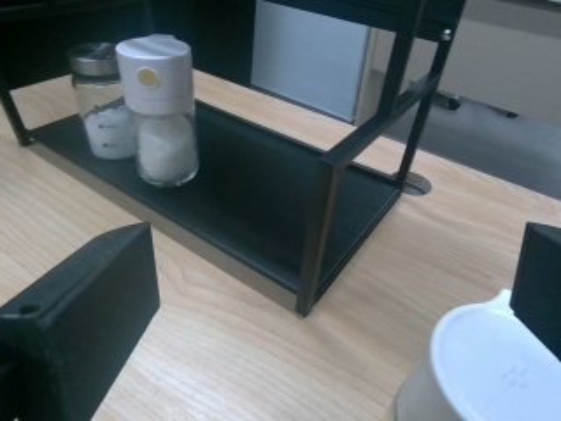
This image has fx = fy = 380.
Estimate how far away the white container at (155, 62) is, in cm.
25.5
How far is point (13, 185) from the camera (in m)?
0.338
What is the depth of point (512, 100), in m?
1.293
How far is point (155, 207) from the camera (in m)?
0.287
